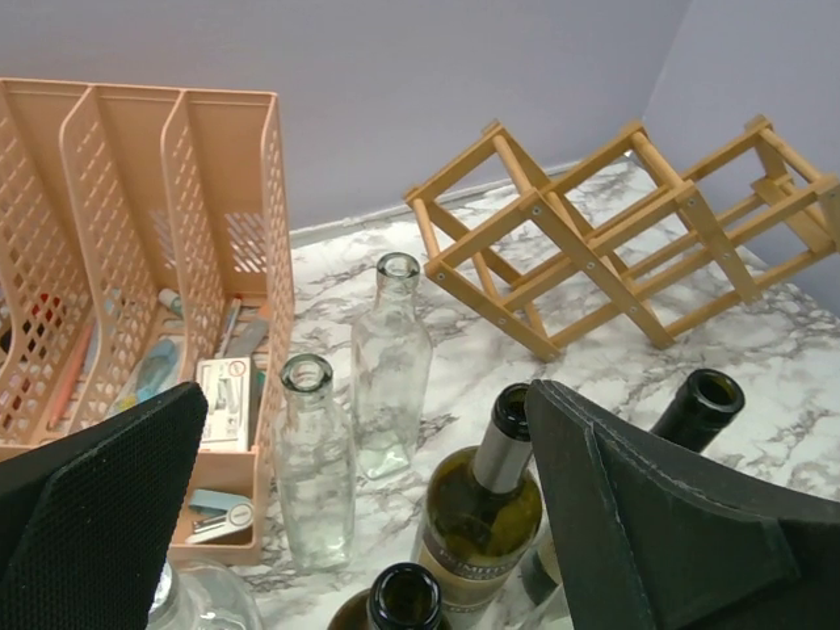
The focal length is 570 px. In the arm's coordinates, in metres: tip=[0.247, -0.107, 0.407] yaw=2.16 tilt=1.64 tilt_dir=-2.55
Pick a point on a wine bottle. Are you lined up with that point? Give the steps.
Wine bottle: at (397, 604)
Where the gripper would land, going straight down: below the image
Error right in the image ≈ 0.017 m
Error up in the image ≈ -0.016 m, after correcting for the viewing angle (in raw pixels, the point is above the landing spot)
Image right, in the arm's axes = (cos(yaw), sin(yaw)) = (cos(2.16), sin(2.16)) = (-0.556, 0.831)
Image up, in the arm's axes = (-sin(yaw), cos(yaw)) = (-0.831, -0.556)
Move = error right · image right + error up · image up = 0.017 · (-0.556, 0.831) + (-0.016) · (-0.831, -0.556) = (0.004, 0.023) m
Target = tip + move = (0.247, -0.107) + (0.004, 0.023) = (0.251, -0.084) m
Distance to move = √(0.004² + 0.023²) = 0.023 m
Lined up (within 0.02 m)? 0.023 ≥ 0.02, so no
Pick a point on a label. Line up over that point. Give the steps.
Label: at (470, 583)
Where the gripper would land, going straight down: below the image
Error right in the image ≈ 0.075 m
Error up in the image ≈ 0.040 m
Image right, in the arm's axes = (cos(yaw), sin(yaw)) = (cos(2.16), sin(2.16)) = (-0.556, 0.831)
Image up, in the arm's axes = (-sin(yaw), cos(yaw)) = (-0.831, -0.556)
Move = error right · image right + error up · image up = 0.075 · (-0.556, 0.831) + 0.040 · (-0.831, -0.556) = (-0.075, 0.040) m
Target = tip + move = (0.247, -0.107) + (-0.075, 0.040) = (0.172, -0.067) m
Distance to move = √((-0.075)² + 0.040²) = 0.085 m
Already lined up (within 0.02 m)? 0.085 ≥ 0.02, so no
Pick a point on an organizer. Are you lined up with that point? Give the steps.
Organizer: at (79, 196)
Where the gripper would land, going straight down: below the image
Error right in the image ≈ -0.246 m
Error up in the image ≈ 0.325 m
Image right, in the arm's axes = (cos(yaw), sin(yaw)) = (cos(2.16), sin(2.16)) = (-0.556, 0.831)
Image up, in the arm's axes = (-sin(yaw), cos(yaw)) = (-0.831, -0.556)
Move = error right · image right + error up · image up = -0.246 · (-0.556, 0.831) + 0.325 · (-0.831, -0.556) = (-0.133, -0.385) m
Target = tip + move = (0.247, -0.107) + (-0.133, -0.385) = (0.114, -0.492) m
Distance to move = √((-0.133)² + (-0.385)²) = 0.407 m
Lined up (within 0.02 m)? 0.407 ≥ 0.02, so no
